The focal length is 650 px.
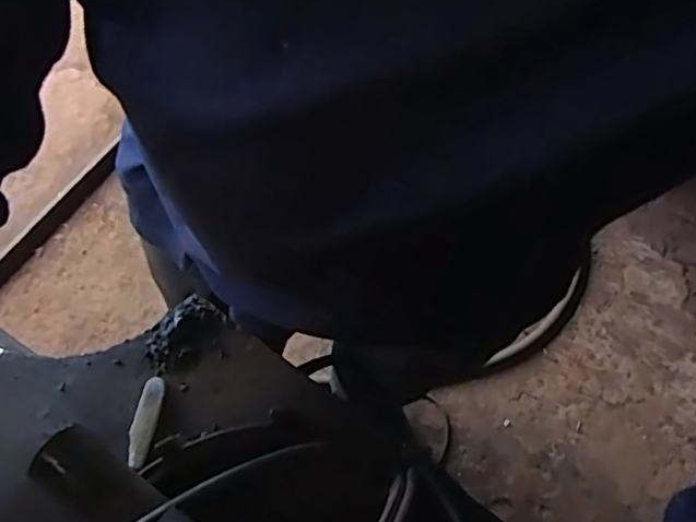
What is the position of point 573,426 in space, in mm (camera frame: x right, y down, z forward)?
(412, 307, 1216)

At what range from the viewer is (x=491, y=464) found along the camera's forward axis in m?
1.17

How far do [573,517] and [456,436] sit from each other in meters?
0.24

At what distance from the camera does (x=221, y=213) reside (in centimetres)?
27.8

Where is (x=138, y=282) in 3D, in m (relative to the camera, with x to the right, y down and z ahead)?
(-0.420, 0.044, 1.279)

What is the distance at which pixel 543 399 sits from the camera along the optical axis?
1.24 meters

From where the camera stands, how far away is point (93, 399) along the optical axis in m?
0.35

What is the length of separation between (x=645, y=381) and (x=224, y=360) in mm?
1114

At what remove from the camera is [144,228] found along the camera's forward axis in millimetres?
521

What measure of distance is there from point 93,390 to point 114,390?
0.01 meters

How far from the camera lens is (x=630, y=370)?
126.5cm

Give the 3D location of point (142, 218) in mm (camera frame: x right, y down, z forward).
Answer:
(-164, -33, 510)

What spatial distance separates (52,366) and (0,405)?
3.3 centimetres

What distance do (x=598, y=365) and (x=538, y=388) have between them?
0.419 ft

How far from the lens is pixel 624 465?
119.9 centimetres

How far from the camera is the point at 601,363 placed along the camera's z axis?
127.3cm

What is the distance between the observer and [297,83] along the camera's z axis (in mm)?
218
